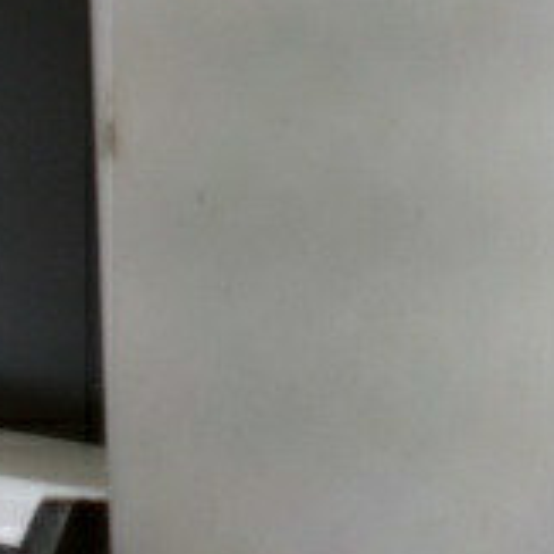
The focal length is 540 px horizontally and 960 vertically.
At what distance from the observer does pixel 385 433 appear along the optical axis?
0.068m

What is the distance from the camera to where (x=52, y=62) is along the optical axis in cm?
27.3

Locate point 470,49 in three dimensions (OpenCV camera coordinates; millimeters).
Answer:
(23, -15, 61)

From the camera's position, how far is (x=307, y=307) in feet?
0.217

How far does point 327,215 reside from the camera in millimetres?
65

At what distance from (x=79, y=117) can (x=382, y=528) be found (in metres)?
0.243

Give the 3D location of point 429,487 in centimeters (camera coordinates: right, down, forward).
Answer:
(2.0, 1.5, 6.9)

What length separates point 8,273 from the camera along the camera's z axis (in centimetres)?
28.7

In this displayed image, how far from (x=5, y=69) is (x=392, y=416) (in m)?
0.264

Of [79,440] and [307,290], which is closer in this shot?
[307,290]

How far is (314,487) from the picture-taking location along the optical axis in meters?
0.069

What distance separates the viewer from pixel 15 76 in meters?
0.275

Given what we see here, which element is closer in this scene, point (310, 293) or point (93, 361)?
point (310, 293)

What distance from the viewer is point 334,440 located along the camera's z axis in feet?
0.224

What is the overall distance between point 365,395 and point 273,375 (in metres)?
0.012

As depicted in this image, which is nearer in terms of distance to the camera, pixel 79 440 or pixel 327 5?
pixel 327 5

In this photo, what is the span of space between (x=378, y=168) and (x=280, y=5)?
0.62 inches

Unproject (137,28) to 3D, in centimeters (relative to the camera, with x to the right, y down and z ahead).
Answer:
(-1.6, -1.6, 6.2)

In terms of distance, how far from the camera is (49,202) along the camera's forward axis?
0.282 meters
